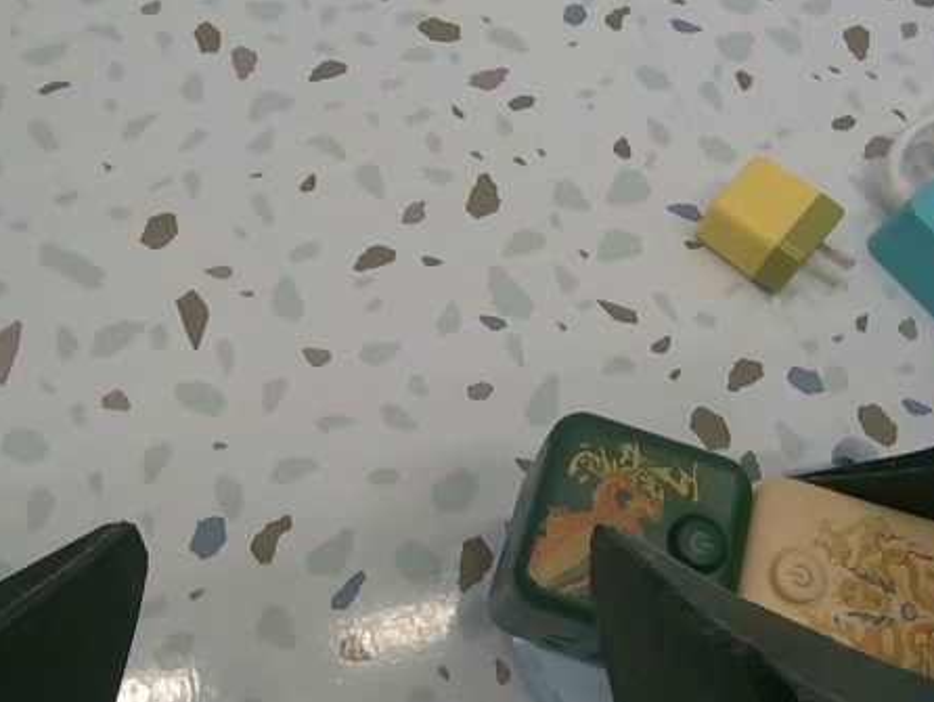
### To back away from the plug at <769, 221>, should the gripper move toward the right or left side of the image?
left

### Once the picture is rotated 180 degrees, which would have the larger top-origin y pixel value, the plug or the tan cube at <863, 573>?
the plug

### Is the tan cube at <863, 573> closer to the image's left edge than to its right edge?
no

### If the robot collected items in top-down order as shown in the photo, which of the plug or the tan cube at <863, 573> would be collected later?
the tan cube

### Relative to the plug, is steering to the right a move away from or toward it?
toward

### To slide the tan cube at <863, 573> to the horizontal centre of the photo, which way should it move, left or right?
left

